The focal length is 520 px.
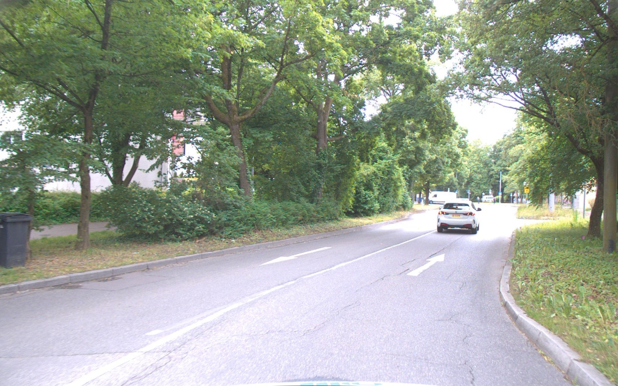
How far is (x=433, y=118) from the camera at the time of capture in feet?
82.7

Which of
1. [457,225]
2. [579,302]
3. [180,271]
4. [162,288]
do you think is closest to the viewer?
[579,302]

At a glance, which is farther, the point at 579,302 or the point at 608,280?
the point at 608,280

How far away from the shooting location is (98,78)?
37.7 feet

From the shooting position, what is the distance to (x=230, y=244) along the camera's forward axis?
14569 millimetres

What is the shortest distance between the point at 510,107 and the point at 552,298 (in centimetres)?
1432

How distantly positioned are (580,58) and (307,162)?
13.6m

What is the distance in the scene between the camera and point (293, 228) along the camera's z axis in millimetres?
19794

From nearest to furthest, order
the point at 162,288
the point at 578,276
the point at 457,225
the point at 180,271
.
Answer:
the point at 162,288
the point at 578,276
the point at 180,271
the point at 457,225

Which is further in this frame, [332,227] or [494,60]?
[332,227]

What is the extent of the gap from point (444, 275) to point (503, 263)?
277 cm

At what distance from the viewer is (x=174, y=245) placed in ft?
43.2

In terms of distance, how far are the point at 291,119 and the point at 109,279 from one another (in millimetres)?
11571

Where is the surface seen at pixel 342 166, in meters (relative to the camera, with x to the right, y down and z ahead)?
(1.42, -1.12, 25.67)

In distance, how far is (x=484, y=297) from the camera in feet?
27.3

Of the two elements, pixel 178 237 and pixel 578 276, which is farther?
pixel 178 237

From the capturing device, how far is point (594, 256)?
41.8 ft

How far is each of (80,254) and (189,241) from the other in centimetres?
344

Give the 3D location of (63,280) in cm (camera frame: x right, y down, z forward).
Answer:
(-432, 149, 897)

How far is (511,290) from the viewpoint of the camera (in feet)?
28.0

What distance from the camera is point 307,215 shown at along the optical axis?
21674mm

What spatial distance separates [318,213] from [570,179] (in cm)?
1044

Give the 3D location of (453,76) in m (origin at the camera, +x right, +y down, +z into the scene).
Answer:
(4.97, -3.86, 18.57)
